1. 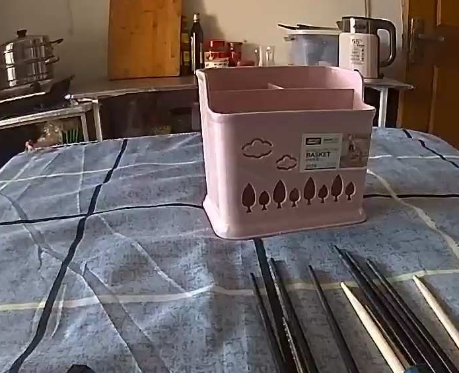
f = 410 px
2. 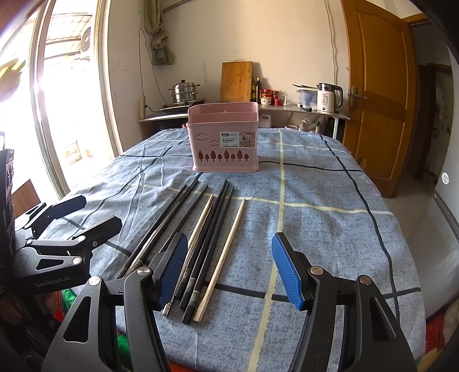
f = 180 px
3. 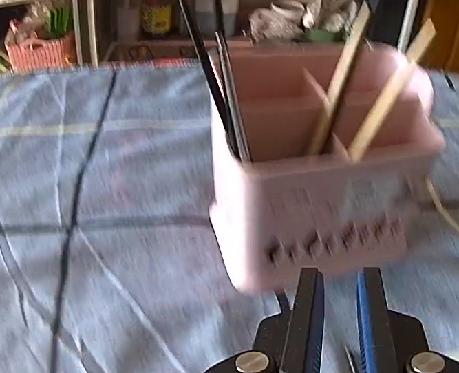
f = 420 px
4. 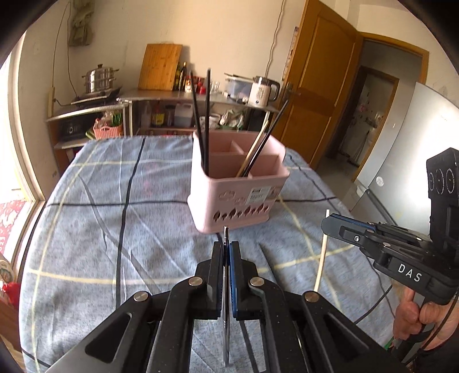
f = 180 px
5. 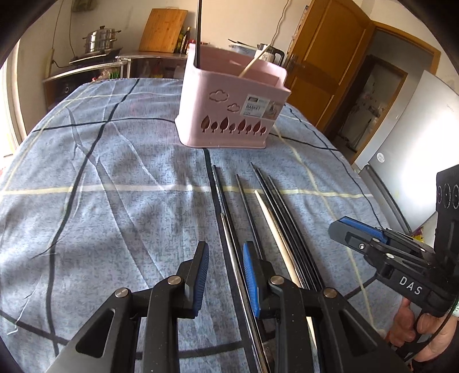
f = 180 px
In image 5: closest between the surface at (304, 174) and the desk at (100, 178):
desk at (100, 178)
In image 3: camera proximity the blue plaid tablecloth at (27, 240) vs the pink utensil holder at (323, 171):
pink utensil holder
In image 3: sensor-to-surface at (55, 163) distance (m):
0.4
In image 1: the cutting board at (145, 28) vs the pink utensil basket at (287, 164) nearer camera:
pink utensil basket
